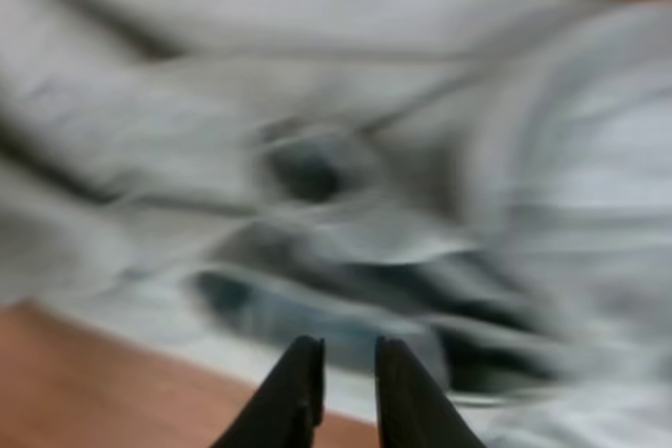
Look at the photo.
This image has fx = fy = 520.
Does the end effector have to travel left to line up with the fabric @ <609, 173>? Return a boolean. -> False
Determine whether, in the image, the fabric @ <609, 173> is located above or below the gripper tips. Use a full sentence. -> The fabric @ <609, 173> appears above the gripper tips in the image.
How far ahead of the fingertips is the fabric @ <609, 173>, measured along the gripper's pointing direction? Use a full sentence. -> The remaining forward travel before the fingers are even with the fabric @ <609, 173> is 0.073 m.
